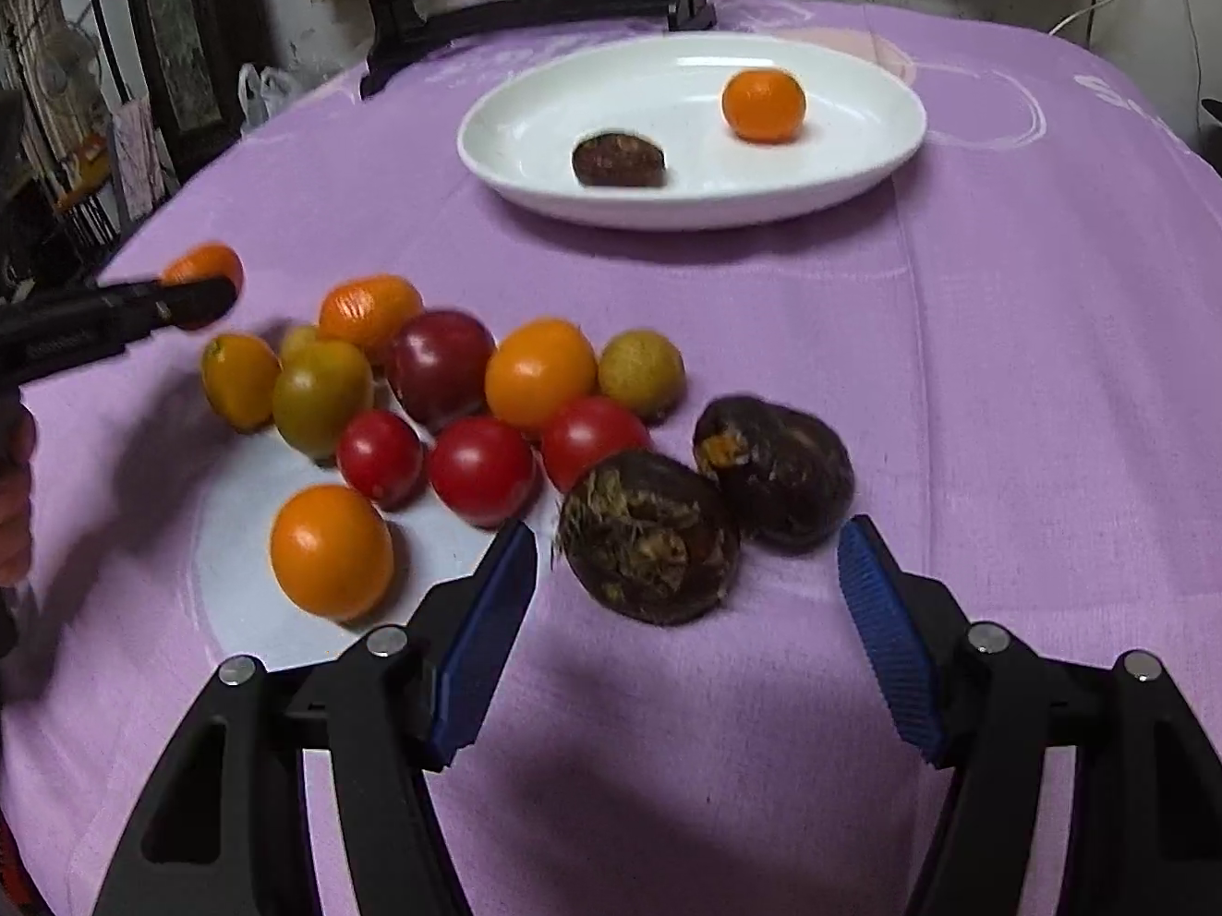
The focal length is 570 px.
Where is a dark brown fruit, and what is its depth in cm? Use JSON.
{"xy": [649, 536], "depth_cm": 11.9}
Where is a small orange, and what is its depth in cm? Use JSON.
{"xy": [331, 552], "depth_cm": 11.9}
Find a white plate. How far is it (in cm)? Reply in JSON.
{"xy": [659, 85], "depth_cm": 34.9}
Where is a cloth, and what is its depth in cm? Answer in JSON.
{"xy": [1121, 448], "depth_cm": 14.6}
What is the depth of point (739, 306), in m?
0.209
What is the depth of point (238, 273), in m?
0.184
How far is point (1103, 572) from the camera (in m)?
0.122
